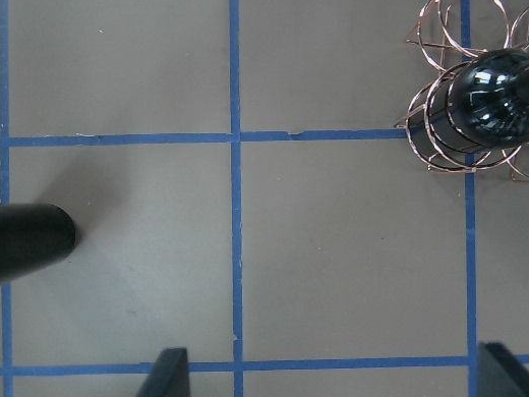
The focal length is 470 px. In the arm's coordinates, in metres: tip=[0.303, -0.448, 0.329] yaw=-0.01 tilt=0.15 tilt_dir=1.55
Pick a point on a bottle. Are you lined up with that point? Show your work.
Bottle: pixel (498, 102)
Where the gripper would land: (307, 256)
Gap right in the picture: about 0.128 m
Gap up in the picture: about 0.118 m
Picture right, in the arm's axes = (cos(yaw), sin(yaw)) = (cos(-0.01), sin(-0.01)) = (1.000, -0.010)
Picture up, in the arm's axes = (-sin(yaw), cos(yaw)) = (0.010, 1.000)
Move = gap right * picture right + gap up * picture up = 0.128 * (1.000, -0.010) + 0.118 * (0.010, 1.000) = (0.129, 0.117) m
Target = tip + move = (0.303, -0.448) + (0.129, 0.117) = (0.432, -0.331) m
Distance to move = sqrt(0.129^2 + 0.117^2) = 0.174 m
Lined up (within 0.02 m)? 0.174 >= 0.02, so no
